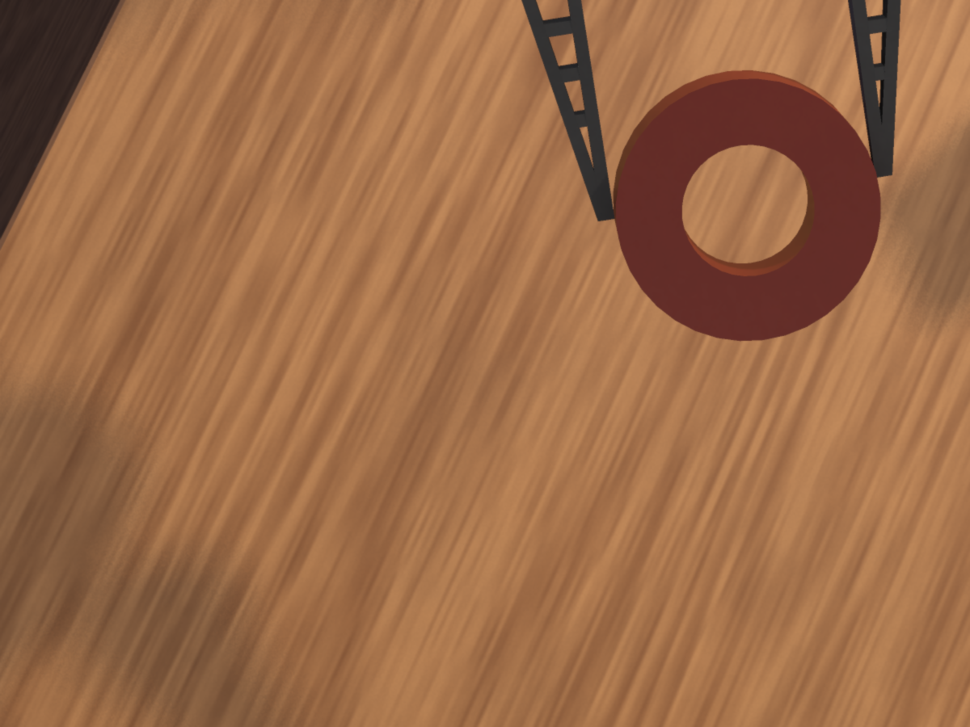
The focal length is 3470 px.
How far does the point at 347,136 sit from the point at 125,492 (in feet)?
0.414

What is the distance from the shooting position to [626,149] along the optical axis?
0.846 meters

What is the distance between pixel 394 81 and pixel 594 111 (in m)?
0.212

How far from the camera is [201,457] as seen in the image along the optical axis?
101.2cm

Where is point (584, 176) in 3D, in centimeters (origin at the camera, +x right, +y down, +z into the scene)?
(2.4, -4.5, 84.3)

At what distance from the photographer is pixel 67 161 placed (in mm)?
1035

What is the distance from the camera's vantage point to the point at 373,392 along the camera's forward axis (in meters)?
1.017

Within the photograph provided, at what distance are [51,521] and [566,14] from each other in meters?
0.217

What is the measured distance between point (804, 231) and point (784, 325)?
0.024 meters

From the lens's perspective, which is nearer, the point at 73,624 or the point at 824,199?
the point at 824,199

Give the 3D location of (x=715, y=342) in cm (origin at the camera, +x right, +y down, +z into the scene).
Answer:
(6.8, -0.6, 102.1)

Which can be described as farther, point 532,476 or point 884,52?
point 532,476

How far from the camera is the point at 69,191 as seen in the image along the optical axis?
1032 mm

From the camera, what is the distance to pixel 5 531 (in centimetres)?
100.6

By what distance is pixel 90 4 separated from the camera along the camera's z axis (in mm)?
1934

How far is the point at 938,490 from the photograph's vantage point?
1.010 meters

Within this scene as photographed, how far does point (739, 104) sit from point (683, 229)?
0.033m

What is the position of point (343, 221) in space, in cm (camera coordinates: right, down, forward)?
(-4.2, -4.2, 103.0)

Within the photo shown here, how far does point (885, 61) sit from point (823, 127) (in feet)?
0.072

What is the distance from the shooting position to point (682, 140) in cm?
83.5
